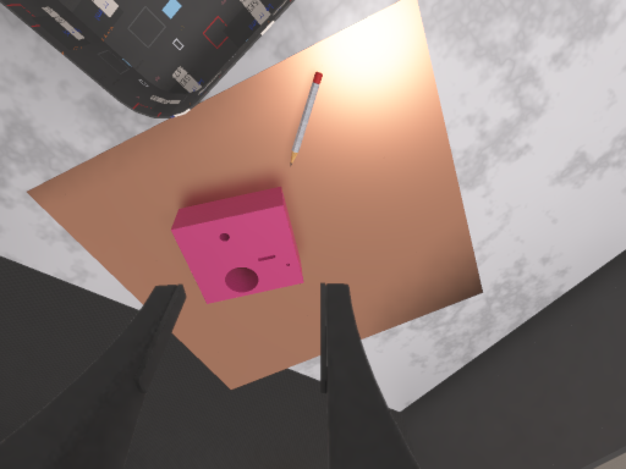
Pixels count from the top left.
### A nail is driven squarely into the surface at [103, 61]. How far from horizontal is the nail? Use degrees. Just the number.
0

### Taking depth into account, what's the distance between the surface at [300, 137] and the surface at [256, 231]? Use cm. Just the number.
11.3

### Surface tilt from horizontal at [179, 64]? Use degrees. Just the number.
0

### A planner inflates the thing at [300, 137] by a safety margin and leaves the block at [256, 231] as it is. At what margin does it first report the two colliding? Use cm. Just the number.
2.9

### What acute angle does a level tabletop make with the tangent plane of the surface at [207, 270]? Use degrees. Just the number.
0

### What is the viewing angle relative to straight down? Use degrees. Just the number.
34

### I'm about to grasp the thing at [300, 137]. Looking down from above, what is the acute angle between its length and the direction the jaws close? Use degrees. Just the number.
70

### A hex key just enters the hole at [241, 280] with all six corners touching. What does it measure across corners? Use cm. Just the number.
4.0

